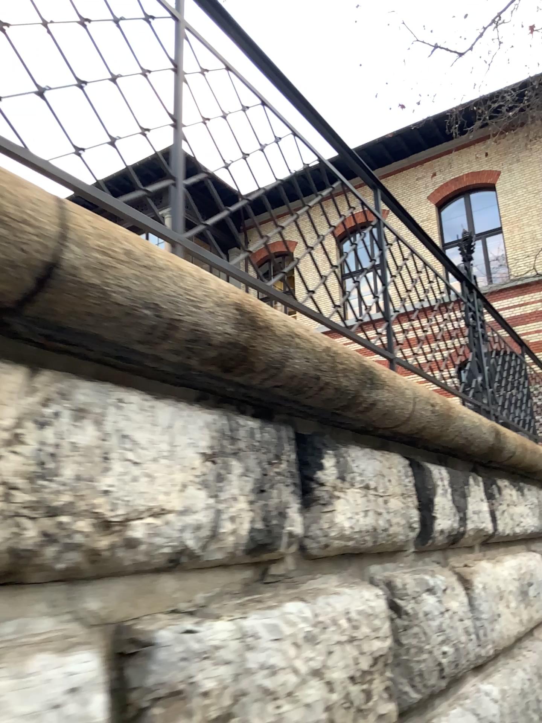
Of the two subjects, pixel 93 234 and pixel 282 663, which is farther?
pixel 282 663

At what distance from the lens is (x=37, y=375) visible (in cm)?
94

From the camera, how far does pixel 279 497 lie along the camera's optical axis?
144 centimetres

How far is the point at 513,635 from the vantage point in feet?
9.12

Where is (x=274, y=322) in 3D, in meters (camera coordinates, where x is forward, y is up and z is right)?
(1.31, 0.07, 0.01)

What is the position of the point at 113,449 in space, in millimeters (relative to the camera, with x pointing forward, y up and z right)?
(1030, -164, -270)

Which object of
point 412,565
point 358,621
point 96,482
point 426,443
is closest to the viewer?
point 96,482

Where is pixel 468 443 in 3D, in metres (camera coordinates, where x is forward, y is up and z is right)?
(2.56, -0.38, 0.85)

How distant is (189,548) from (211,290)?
50 cm

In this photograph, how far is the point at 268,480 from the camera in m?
1.41

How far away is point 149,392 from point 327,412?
662mm

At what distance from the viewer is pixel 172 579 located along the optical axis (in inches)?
46.1

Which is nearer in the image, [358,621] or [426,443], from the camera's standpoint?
[358,621]

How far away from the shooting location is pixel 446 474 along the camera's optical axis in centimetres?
247

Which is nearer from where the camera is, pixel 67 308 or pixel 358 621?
pixel 67 308

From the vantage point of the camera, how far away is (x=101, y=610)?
100 centimetres

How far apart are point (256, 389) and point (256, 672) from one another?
0.61 metres

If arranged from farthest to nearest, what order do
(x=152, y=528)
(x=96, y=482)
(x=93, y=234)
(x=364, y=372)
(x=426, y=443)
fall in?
(x=426, y=443)
(x=364, y=372)
(x=152, y=528)
(x=96, y=482)
(x=93, y=234)

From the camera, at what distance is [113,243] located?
3.10 ft

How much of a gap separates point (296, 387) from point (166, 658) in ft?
2.28

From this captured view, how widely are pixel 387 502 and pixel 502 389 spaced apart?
2.33 metres

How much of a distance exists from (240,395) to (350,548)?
59 cm

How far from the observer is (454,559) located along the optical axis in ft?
8.11
